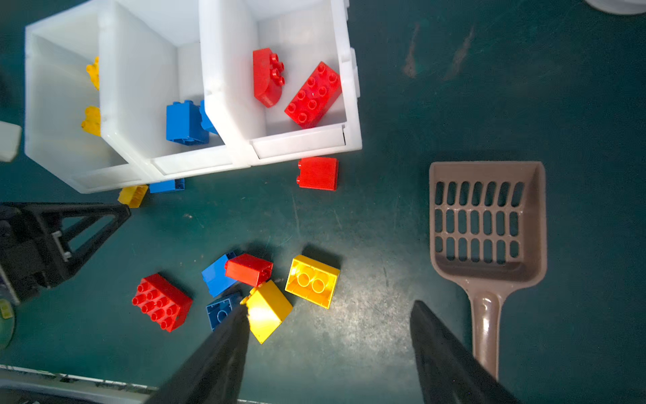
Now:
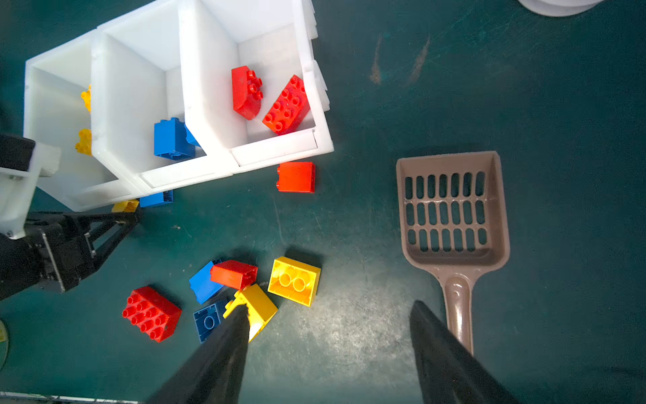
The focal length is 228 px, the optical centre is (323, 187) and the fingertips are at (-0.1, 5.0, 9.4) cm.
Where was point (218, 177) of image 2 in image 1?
[235, 168]
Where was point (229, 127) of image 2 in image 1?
[249, 115]
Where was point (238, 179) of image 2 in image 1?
[255, 171]
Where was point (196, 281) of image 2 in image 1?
[209, 274]
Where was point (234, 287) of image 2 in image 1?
[249, 283]
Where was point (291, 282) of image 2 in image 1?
[310, 283]
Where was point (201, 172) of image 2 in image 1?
[217, 162]
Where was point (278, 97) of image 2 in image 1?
[302, 85]
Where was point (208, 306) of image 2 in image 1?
[221, 300]
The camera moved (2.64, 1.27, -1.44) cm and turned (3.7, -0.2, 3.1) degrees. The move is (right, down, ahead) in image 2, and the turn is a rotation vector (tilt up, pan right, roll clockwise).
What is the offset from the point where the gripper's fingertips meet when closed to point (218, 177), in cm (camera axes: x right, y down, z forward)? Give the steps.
Same point in image 1: (235, 168)
Lens distortion: small
With the camera's turn undone = (235, 168) rotated by (-3.7, 0.2, -3.1) degrees = (236, 188)
Disparity in x = 236 − 218 = 18 px
Pixels from centre = 236 − 323 = -87 px
Depth = (focal length × move right − pixels from centre × move ahead) ÷ disparity = (228 × 2.64 − (-87) × (-1.44)) ÷ 18 = (601.92 − 125.28) ÷ 18 = 476.64 ÷ 18 = 26.5 cm
Right of the camera ≈ -12.3 cm
Down from the camera ≈ -1.0 cm
From the fingertips = (right, down, depth) − fingertips = (-12.3, -1.0, 26.5) − (-0.1, 5.0, 9.4) = (-12.2, -6.0, 17.1) cm
Is that point where the fingertips would close? no
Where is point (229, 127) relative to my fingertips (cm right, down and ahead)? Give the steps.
Same point in image 1: (249, 115)
Lens distortion: small
With the camera's turn undone = (249, 115) rotated by (-3.7, 0.2, -3.1) degrees = (248, 135)
Disparity in x = 248 − 229 = 19 px
Pixels from centre = 248 − 323 = -75 px
Depth = (focal length × move right − pixels from centre × move ahead) ÷ disparity = (228 × 2.64 − (-75) × (-1.44)) ÷ 19 = (601.92 − 108) ÷ 19 = 493.92 ÷ 19 = 26.0 cm
Right of the camera ≈ -10.8 cm
Down from the camera ≈ -6.4 cm
From the fingertips = (right, down, depth) − fingertips = (-10.8, -6.4, 26.0) − (-0.1, 5.0, 9.4) = (-10.7, -11.4, 16.6) cm
Is that point where the fingertips would close? no
